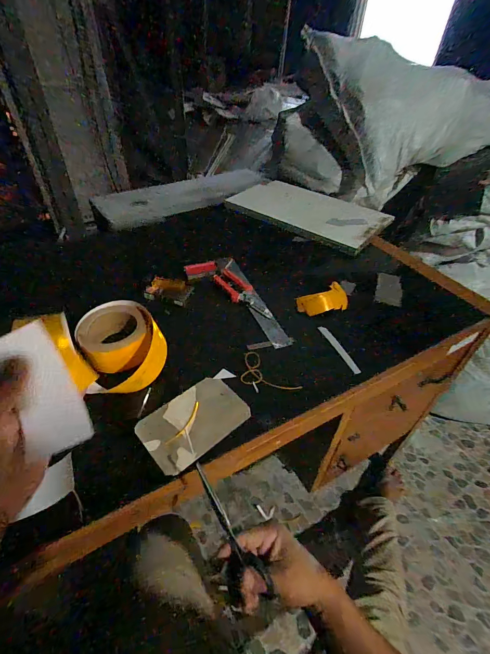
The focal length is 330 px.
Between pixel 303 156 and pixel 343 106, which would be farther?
pixel 303 156

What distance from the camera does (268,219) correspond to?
1.030m

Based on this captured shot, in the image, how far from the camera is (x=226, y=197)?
3.529 feet

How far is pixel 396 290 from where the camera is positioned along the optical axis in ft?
2.454

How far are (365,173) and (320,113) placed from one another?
0.245 meters

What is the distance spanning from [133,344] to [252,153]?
3.225 feet

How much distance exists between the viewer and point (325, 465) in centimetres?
76.7

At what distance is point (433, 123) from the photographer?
94.5 cm

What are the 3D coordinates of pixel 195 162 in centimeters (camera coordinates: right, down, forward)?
(-18.6, -62.2, 123.1)

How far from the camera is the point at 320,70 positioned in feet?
3.304

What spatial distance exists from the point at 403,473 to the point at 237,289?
1.008m

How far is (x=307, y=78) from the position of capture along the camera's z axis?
1.039 meters

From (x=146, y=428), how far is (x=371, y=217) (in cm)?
78.4

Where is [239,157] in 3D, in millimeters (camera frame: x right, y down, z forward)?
(-23, -646, 1244)

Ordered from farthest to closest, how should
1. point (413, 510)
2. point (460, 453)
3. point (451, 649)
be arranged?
point (460, 453)
point (413, 510)
point (451, 649)

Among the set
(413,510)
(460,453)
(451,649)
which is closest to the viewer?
(451,649)

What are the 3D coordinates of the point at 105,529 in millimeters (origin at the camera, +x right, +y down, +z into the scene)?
(-165, 239, 386)

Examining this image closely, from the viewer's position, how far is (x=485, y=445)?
51.94 inches

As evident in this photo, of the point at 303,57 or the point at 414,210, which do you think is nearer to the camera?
the point at 303,57

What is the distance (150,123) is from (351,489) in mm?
1490

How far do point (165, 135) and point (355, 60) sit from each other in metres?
0.642

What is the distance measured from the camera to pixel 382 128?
0.947 m

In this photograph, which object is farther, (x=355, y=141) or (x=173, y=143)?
(x=173, y=143)
